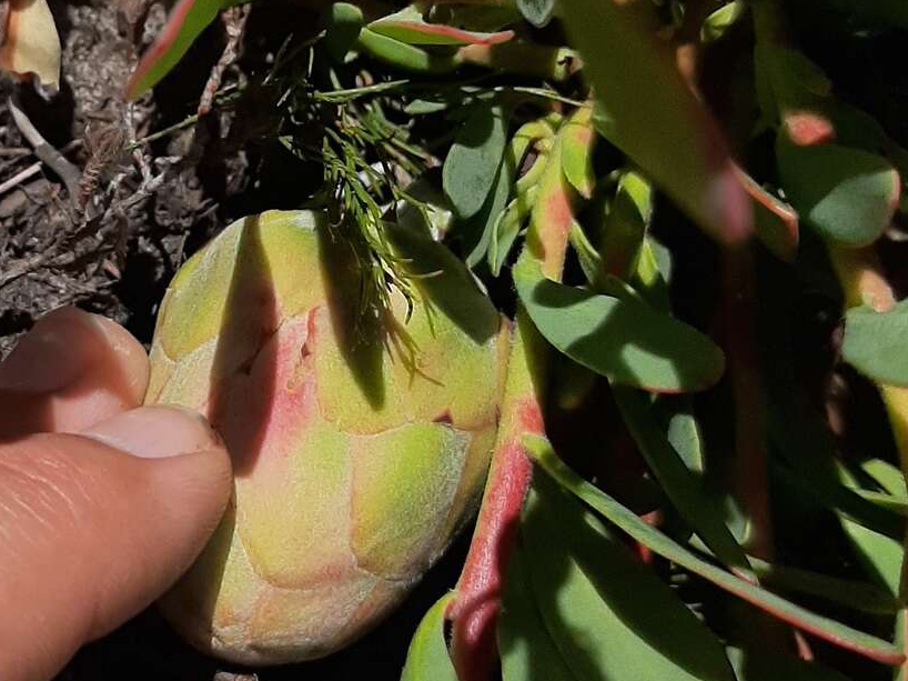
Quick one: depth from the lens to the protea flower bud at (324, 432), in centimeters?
19.6 cm
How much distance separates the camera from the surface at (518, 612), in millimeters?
179 mm
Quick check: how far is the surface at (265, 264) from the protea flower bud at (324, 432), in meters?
0.019 m
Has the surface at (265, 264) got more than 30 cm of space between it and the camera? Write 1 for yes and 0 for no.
0
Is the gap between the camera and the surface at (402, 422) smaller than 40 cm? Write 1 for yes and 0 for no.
1
